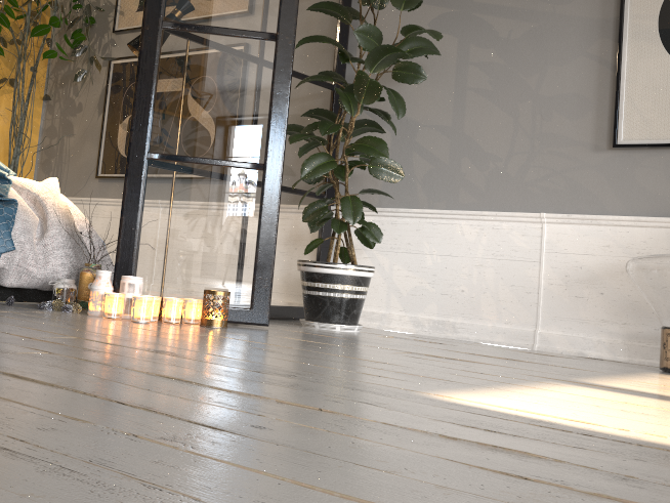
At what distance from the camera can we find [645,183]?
12.5 feet

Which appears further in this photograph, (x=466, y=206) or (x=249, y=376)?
(x=466, y=206)

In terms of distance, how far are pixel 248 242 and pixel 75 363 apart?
68.5 inches

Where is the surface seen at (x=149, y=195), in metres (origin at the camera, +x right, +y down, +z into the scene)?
(-0.76, -0.23, 3.67)

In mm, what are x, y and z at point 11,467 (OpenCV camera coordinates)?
(-368, 245, 1042)

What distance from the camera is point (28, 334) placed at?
2.57 meters

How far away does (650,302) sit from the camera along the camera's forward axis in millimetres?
3448

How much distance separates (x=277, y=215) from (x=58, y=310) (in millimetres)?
950

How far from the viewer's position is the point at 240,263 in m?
3.72

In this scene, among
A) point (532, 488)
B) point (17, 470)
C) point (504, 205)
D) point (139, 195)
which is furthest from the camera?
point (504, 205)

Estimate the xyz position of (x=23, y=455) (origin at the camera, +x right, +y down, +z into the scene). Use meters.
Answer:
(-0.38, 0.25, 1.11)

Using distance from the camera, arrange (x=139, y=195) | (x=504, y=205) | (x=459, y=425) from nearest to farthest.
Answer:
(x=459, y=425) → (x=139, y=195) → (x=504, y=205)

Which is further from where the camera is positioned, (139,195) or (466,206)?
(466,206)

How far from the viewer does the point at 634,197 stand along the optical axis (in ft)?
12.6

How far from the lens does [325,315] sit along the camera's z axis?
4.04 meters

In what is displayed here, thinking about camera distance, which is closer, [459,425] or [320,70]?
[459,425]

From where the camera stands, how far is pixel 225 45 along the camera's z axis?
3.72 meters

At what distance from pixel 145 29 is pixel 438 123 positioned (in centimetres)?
153

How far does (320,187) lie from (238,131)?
26.4 inches

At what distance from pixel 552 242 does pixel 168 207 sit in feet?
5.51

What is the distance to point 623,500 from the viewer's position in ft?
3.94

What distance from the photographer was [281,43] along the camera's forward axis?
3.74 m

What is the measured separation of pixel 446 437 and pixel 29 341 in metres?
1.31
